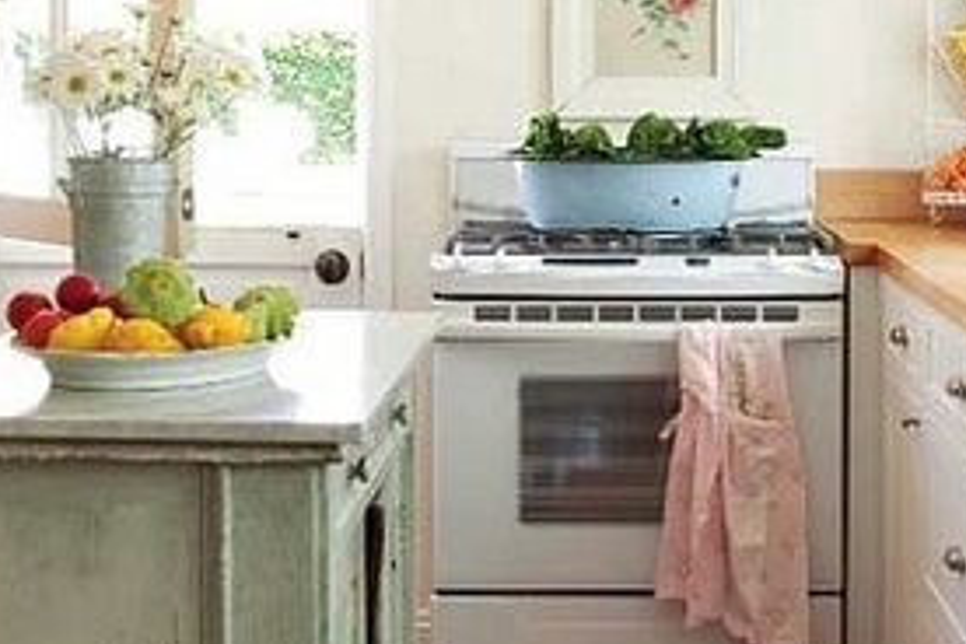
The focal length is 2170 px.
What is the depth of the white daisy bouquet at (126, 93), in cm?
258.6
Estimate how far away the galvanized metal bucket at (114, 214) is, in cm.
251.4
